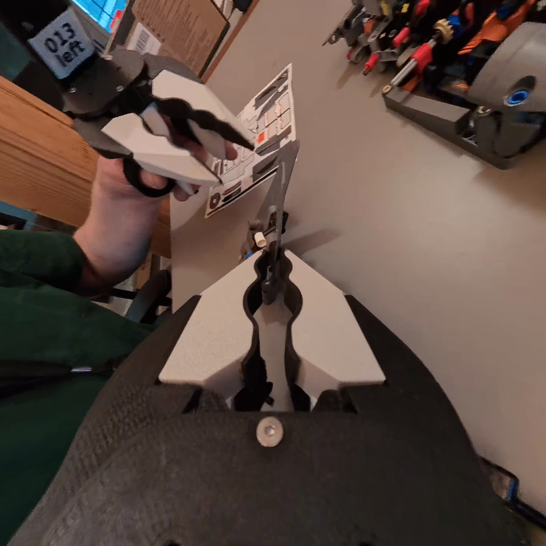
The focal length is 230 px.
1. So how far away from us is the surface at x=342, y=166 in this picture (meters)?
0.185 meters
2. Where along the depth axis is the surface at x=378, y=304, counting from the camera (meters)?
0.138 meters
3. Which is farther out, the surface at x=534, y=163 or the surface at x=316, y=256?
The surface at x=316, y=256
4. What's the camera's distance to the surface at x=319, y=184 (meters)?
0.196 meters
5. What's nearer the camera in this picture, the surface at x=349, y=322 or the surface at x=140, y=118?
The surface at x=349, y=322
